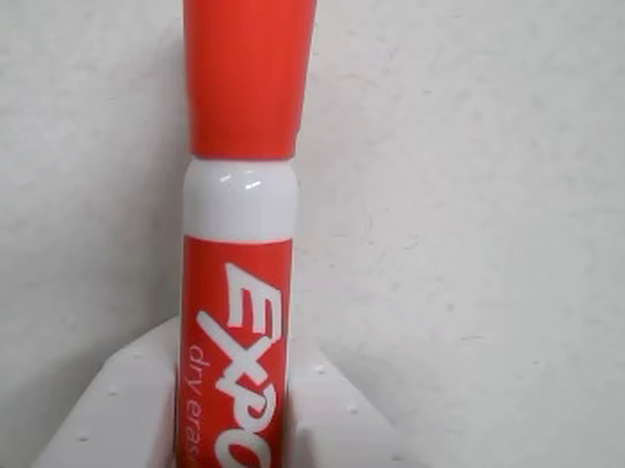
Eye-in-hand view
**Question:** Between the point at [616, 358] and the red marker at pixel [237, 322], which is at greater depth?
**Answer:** The point at [616, 358].

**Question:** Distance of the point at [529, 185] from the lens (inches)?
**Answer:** Approx. 4.7 in.

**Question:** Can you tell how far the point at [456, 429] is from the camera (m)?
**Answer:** Approx. 0.135 m.

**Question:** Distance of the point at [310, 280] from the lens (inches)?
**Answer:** Approx. 4.8 in.

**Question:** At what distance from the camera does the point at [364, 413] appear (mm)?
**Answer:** Approx. 106 mm.

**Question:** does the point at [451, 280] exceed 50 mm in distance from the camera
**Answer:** Yes.

